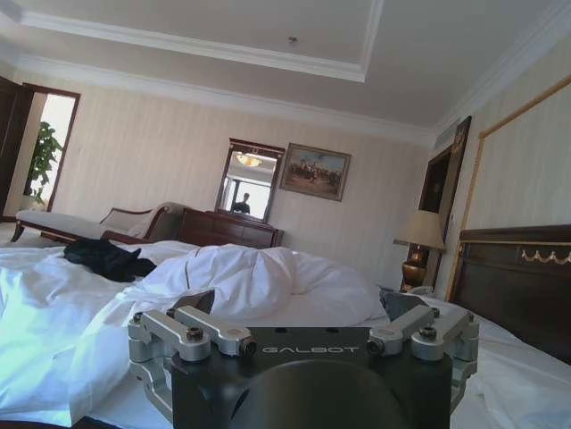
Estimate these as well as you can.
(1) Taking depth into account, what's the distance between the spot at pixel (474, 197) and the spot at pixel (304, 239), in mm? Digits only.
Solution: 2149
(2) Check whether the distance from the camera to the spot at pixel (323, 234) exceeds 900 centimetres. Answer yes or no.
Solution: No.
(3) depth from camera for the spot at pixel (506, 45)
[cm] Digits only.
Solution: 241.5
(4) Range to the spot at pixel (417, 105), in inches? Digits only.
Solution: 146.2
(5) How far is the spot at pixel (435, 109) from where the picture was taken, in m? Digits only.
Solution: 3.684
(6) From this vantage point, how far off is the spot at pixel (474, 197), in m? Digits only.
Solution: 2.614
